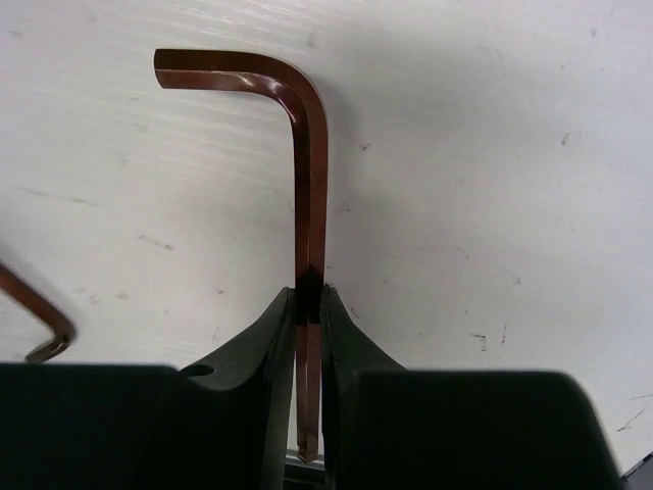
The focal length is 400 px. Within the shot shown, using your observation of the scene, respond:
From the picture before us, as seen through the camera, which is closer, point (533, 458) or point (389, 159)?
point (533, 458)

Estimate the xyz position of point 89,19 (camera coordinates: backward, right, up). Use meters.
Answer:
(-0.133, -0.080, 0.078)

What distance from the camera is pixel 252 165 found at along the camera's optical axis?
159 mm

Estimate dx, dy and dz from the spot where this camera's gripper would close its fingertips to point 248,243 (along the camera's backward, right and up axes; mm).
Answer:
(-30, -29, 20)

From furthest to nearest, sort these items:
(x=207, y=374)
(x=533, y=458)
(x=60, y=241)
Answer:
(x=60, y=241) → (x=207, y=374) → (x=533, y=458)

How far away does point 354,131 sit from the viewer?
15.0cm

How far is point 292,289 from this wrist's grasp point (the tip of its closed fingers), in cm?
1.1

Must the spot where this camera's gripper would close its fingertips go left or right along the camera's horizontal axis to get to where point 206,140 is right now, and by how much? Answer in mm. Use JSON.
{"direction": "left", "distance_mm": 40}

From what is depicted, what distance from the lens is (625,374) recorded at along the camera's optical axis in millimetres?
217

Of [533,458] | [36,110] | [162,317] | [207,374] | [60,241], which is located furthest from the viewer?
[162,317]

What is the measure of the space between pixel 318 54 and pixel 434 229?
0.275 ft

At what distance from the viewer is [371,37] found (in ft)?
0.44

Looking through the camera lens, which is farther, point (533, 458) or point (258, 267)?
point (258, 267)

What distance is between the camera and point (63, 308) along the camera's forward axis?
0.21 meters

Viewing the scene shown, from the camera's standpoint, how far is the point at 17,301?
0.20 m

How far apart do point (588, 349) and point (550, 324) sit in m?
0.03

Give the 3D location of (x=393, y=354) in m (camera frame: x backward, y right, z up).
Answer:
(-0.214, 0.036, -0.056)

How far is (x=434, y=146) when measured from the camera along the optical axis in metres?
0.15

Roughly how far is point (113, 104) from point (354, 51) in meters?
0.09

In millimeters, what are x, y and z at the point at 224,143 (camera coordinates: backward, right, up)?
(-155, -40, 42)

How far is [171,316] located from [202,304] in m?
0.02

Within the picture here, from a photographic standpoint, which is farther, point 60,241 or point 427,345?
point 427,345

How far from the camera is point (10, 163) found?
0.534 ft

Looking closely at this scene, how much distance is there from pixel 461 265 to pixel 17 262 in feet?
0.69

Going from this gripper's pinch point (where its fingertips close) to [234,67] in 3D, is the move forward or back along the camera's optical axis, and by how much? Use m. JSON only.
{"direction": "back", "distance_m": 0.029}

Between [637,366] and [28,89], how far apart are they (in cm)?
31.1

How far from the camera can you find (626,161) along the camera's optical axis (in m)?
0.15
